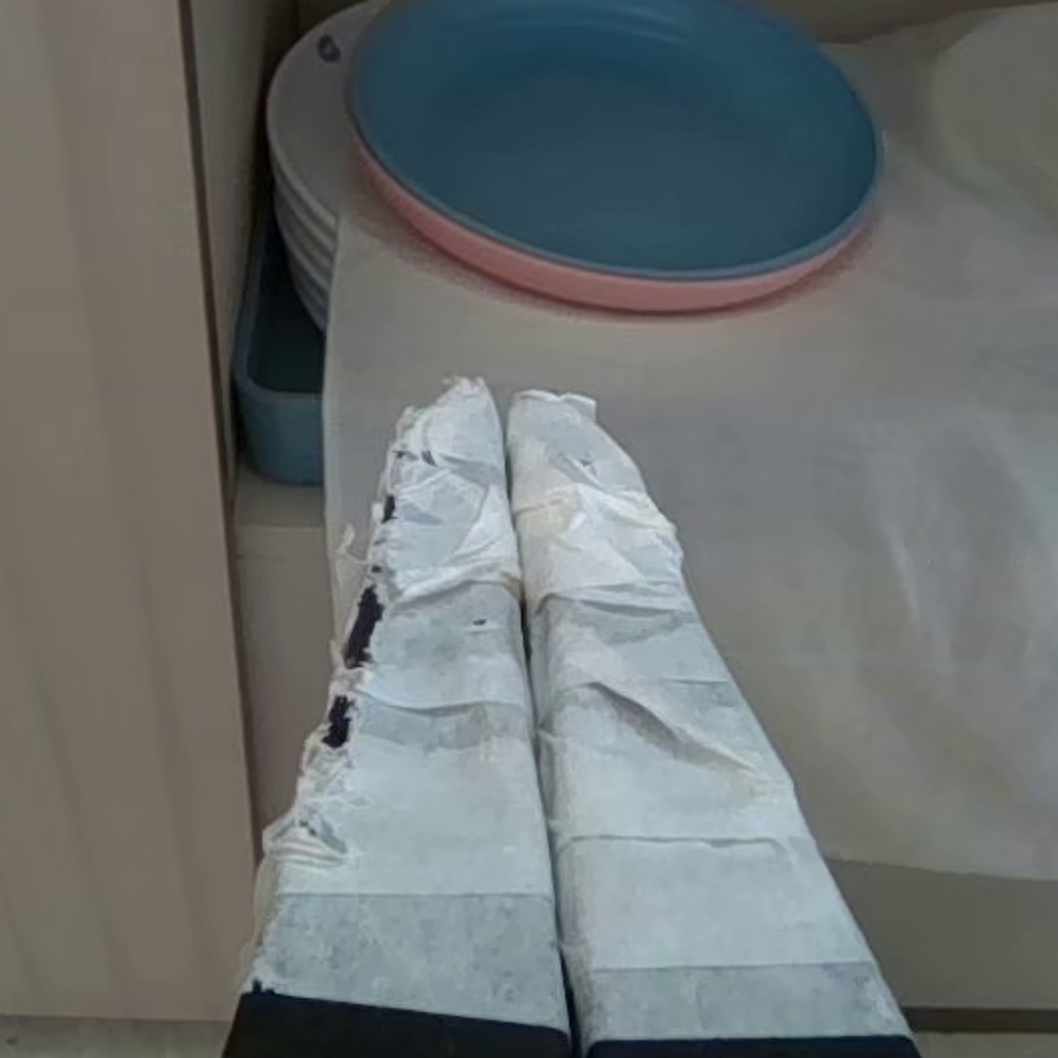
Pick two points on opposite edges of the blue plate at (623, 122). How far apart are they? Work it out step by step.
Actual size ≈ 18.9 cm
Edges: (357, 53), (872, 187)
Apparent size = √((872 - 357)² + (187 - 53)²) = 532 px
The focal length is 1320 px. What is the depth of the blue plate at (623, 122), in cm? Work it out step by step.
Distance from the camera = focal length · actual size / apparent size = 1320 · 18.9 / 532 = 46.9 cm
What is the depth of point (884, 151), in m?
0.47
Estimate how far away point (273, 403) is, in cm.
41.9
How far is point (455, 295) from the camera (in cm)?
42.1
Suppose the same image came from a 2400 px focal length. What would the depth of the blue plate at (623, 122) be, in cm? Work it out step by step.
Distance from the camera = focal length · actual size / apparent size = 2400 · 18.9 / 532 = 85.3 cm
